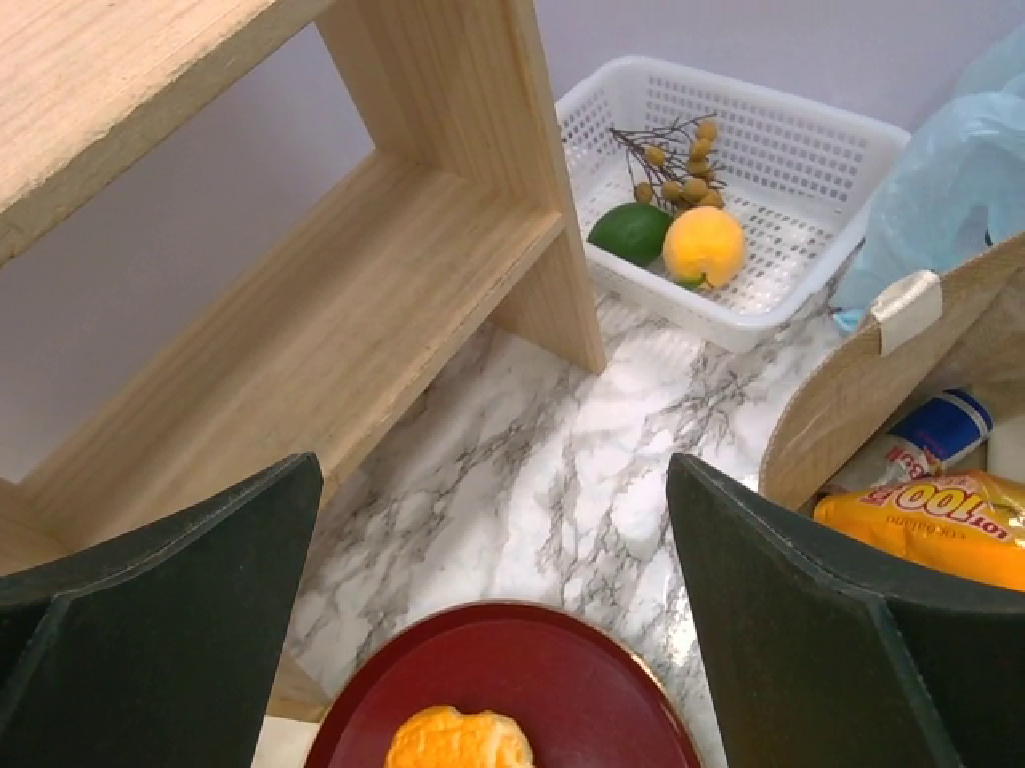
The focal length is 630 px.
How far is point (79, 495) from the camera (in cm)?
40.6
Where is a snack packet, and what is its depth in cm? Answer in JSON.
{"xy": [952, 524], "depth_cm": 35.4}
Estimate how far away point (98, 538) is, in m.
0.384
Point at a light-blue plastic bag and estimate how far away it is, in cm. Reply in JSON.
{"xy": [952, 191], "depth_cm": 45.7}
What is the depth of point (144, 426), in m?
0.425
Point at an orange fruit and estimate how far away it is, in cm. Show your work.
Location: (707, 248)
Endpoints: (663, 247), (745, 247)
Span in the image = 745 - 663 = 82 px
Real span ≈ 7.5 cm
Distance from the camera = focal length × real span / span in the image = 630 × 7.5 / 82 = 57.6 cm
